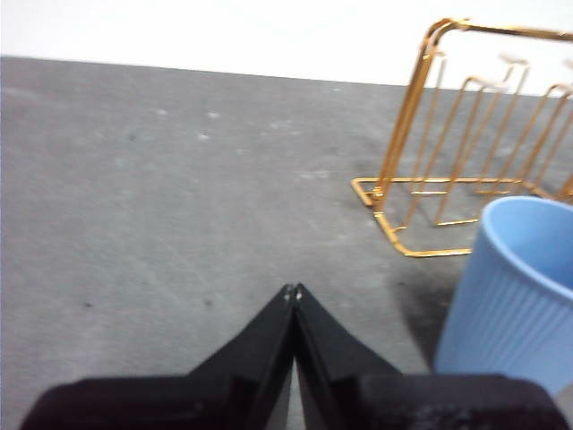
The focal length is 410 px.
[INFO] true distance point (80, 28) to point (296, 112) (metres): 0.343
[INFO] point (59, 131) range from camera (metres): 0.432
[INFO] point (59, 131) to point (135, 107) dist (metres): 0.103
